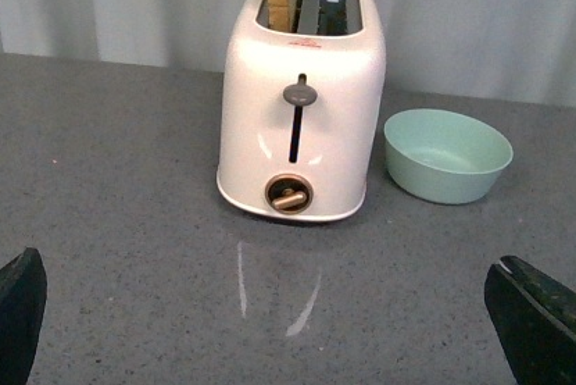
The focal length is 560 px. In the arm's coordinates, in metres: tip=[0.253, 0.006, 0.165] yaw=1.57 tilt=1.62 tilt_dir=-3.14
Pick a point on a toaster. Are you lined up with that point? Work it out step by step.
Toaster: pixel (303, 111)
Where the gripper would land, going straight down: below the image
Error right in the image ≈ 0.062 m
Error up in the image ≈ 0.300 m
Image right, in the arm's axes = (cos(yaw), sin(yaw)) = (cos(1.57), sin(1.57)) = (0.001, 1.000)
Image up, in the arm's axes = (-sin(yaw), cos(yaw)) = (-1.000, 0.001)
Move = error right * image right + error up * image up = 0.062 * (0.001, 1.000) + 0.300 * (-1.000, 0.001) = (-0.300, 0.062) m
New position = tip + move = (0.253, 0.006) + (-0.300, 0.062) = (-0.047, 0.068) m
Length of the move = sqrt((-0.300)^2 + 0.062^2) = 0.306 m
Lined up (within 0.02 m)? 0.306 >= 0.02, so no
